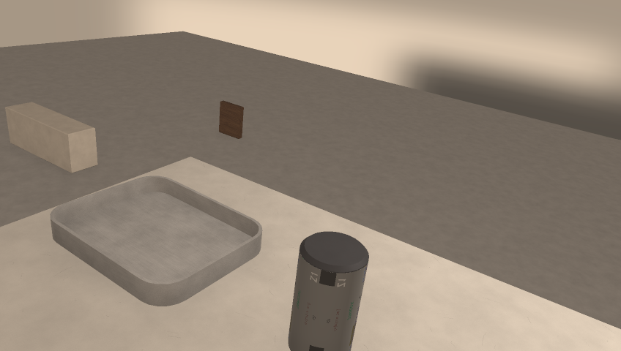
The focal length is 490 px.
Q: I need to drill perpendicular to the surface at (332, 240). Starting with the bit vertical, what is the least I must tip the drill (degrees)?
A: 0 deg
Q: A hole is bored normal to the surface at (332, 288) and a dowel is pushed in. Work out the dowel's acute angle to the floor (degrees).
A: 0 deg
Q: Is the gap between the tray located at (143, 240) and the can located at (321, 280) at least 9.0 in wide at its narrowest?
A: No
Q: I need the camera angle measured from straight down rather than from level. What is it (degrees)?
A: 65 deg
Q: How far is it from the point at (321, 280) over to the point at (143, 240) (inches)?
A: 11.9 in
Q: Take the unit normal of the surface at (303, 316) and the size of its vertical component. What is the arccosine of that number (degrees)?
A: 90 deg
